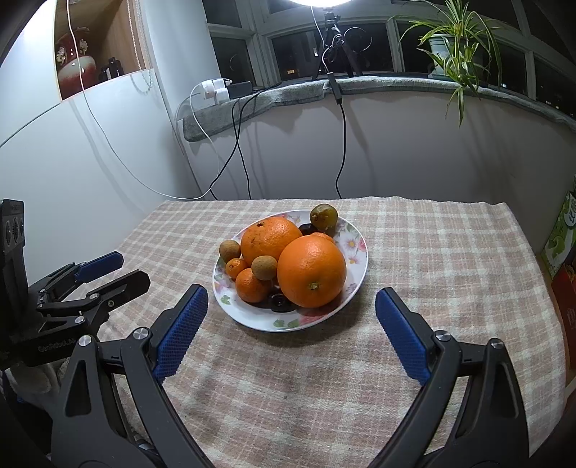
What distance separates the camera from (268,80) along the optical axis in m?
1.037

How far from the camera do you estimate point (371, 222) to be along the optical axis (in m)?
0.309

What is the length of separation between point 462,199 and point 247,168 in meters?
0.570

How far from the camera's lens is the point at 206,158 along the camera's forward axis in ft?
1.998

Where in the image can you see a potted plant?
[446, 43]

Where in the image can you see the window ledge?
(288, 92)

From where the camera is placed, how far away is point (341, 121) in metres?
0.424

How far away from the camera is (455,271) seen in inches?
8.08

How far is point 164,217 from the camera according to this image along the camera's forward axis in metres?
0.472

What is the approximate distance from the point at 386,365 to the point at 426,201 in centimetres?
27.6

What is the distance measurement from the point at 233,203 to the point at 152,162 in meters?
0.310

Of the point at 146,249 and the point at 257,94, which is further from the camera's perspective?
the point at 257,94

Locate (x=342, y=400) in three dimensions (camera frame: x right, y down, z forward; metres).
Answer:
(0.043, 0.142, 0.138)

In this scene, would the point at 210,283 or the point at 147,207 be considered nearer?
the point at 210,283

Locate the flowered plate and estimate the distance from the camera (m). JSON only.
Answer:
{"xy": [355, 245], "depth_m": 0.243}

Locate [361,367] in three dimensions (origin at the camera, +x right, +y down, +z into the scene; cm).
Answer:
(6.2, 12.1, 15.7)

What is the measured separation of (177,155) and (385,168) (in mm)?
588

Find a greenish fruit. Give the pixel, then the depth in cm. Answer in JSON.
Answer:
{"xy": [324, 215], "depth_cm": 26.3}

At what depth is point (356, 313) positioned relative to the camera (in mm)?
205

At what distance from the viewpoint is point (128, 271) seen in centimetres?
33.0

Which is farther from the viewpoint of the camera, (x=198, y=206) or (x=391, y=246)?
(x=198, y=206)
